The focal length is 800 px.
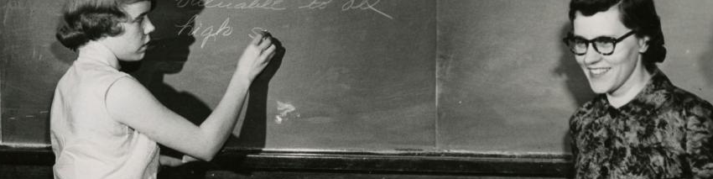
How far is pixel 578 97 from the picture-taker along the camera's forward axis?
3.10m

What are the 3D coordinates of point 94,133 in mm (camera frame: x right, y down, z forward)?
(-780, 130, 2394)

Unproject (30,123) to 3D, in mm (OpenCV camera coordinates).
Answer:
(-1393, 143, 3441)

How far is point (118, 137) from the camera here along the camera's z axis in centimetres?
241

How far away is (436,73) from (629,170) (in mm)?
1146

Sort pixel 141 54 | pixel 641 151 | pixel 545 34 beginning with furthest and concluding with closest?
pixel 545 34 > pixel 141 54 > pixel 641 151

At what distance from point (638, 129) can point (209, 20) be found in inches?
70.8

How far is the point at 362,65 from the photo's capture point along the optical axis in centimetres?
317

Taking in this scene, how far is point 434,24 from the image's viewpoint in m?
3.11

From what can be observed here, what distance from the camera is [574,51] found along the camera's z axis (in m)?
2.18

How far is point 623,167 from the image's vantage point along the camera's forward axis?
211 centimetres

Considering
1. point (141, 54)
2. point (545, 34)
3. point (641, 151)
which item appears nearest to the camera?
point (641, 151)

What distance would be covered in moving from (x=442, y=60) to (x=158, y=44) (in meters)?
1.16

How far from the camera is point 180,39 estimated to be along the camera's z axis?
3.27 m

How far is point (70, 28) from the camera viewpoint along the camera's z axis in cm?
248

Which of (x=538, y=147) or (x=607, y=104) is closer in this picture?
(x=607, y=104)

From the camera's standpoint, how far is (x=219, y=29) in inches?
127

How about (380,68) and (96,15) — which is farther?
(380,68)

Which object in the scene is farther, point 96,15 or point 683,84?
point 683,84

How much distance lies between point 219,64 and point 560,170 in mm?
1419

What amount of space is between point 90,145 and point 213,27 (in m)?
0.97

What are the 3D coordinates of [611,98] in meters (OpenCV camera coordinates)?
(0.70, 0.03, 2.20)

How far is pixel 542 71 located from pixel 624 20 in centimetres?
102
